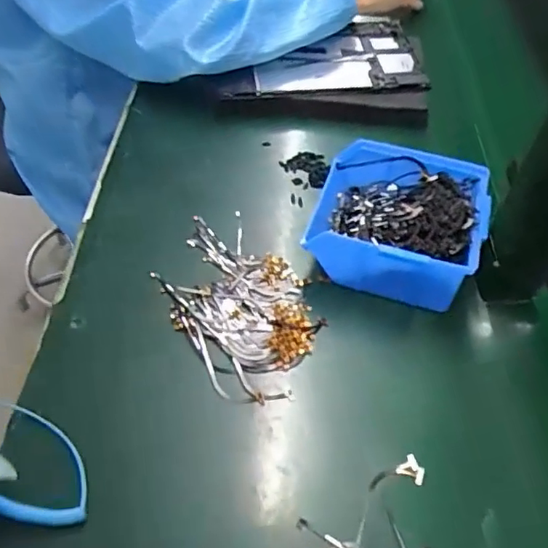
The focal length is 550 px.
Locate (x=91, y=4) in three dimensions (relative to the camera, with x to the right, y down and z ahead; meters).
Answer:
(-0.204, -0.301, 0.611)

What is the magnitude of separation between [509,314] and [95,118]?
0.584m

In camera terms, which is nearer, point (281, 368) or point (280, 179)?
point (281, 368)

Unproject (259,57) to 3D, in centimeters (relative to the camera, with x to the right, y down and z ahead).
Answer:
(-1.6, -23.8, 59.9)

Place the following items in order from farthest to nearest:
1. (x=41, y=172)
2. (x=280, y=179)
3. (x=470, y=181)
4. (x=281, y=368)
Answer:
(x=41, y=172) > (x=280, y=179) > (x=470, y=181) > (x=281, y=368)

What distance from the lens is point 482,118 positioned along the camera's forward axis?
1.030m

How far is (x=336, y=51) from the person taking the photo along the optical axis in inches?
25.76

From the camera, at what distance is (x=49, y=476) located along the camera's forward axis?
0.386 meters

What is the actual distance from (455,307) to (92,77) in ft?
1.726

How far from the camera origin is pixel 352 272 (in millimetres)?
441

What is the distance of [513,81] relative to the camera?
3.203 feet

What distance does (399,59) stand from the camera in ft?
2.166

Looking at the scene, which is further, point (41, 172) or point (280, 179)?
point (41, 172)

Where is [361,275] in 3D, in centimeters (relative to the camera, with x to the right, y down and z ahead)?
(7.0, 0.1, 43.9)

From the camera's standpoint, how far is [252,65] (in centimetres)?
60.5

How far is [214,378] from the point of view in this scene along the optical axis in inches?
16.05

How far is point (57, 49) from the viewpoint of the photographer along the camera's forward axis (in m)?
0.688

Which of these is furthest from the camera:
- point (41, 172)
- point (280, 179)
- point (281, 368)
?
point (41, 172)

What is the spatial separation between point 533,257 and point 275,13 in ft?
1.288

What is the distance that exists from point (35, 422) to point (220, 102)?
373 mm

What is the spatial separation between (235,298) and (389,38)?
429mm

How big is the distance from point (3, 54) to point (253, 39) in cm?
41.5

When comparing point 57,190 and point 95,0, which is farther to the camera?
point 57,190
